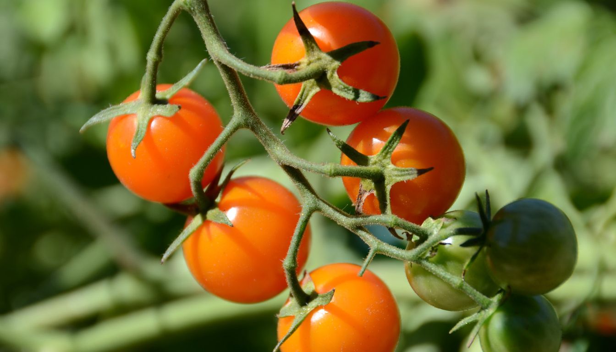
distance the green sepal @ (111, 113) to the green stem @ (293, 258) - 0.054 meters.
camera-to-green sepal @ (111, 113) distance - 0.216 meters.
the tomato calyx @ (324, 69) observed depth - 0.193 meters.
